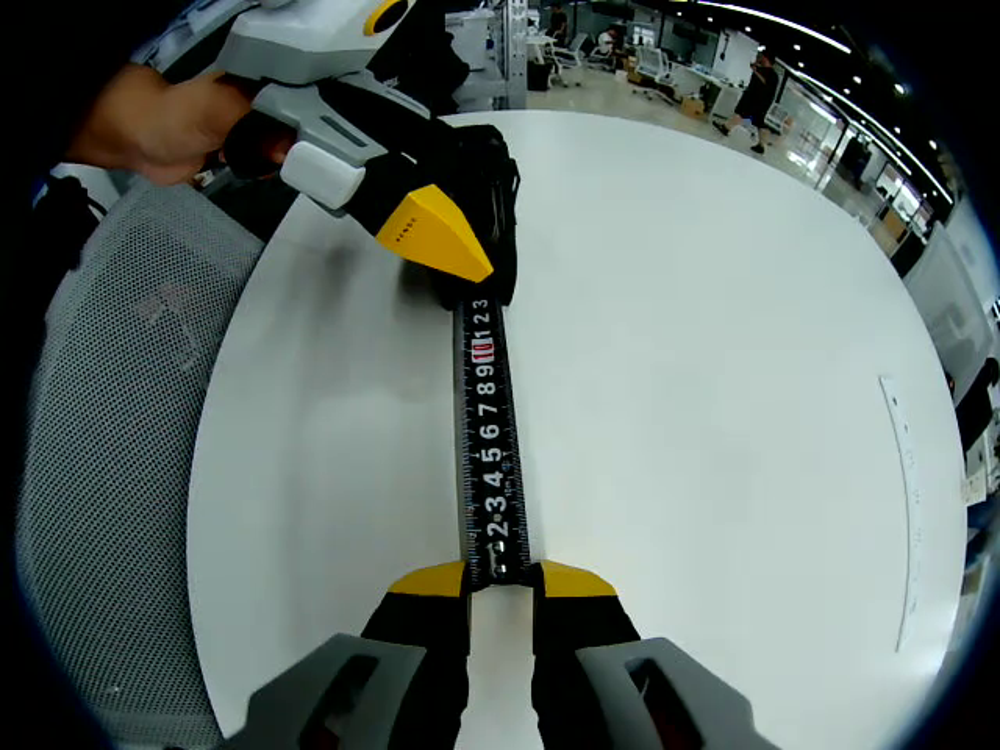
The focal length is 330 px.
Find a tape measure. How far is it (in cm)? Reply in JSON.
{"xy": [494, 546], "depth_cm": 10.6}
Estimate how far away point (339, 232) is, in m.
0.21
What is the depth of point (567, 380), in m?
0.15
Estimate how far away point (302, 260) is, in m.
0.20
